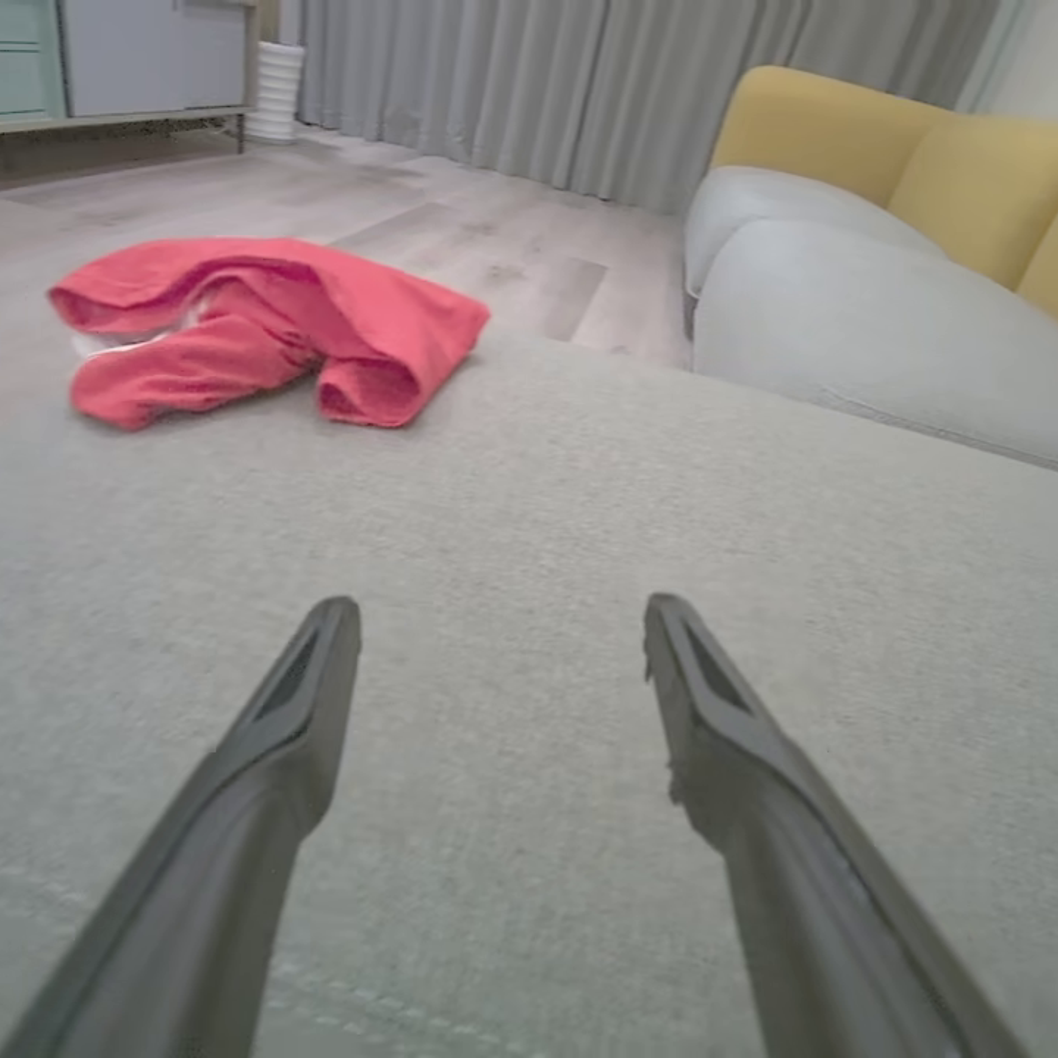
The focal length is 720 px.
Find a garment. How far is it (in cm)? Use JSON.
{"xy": [259, 306], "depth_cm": 34.7}
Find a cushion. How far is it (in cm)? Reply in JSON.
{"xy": [854, 325], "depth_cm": 80.0}
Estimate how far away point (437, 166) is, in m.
3.31
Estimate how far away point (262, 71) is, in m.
2.78
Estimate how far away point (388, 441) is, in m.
0.34
